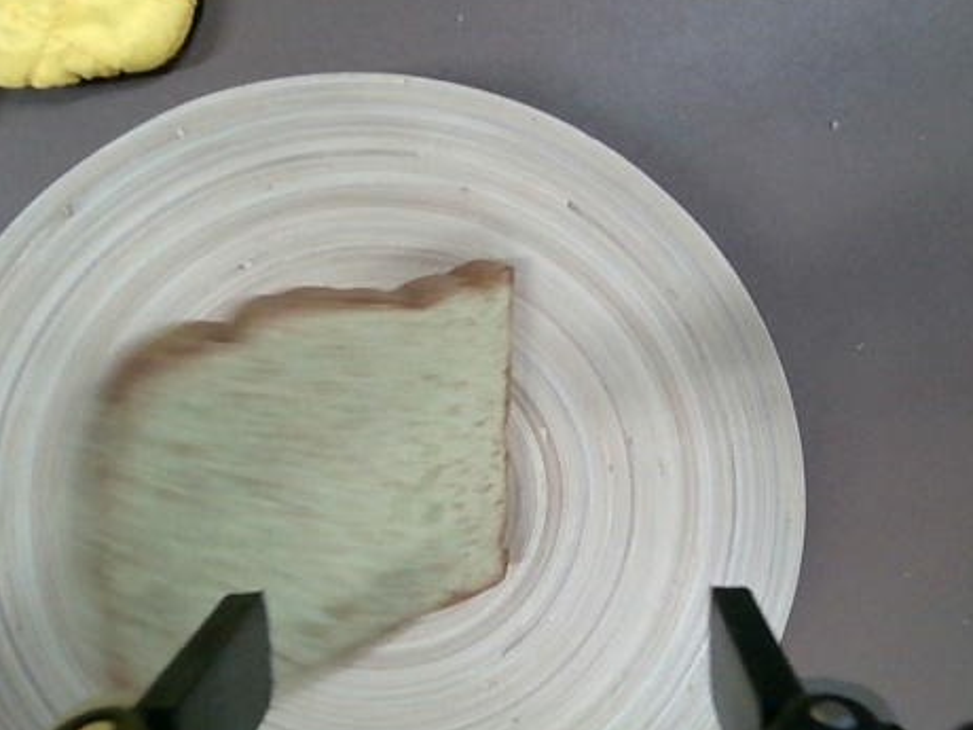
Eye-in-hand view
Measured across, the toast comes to 141mm.
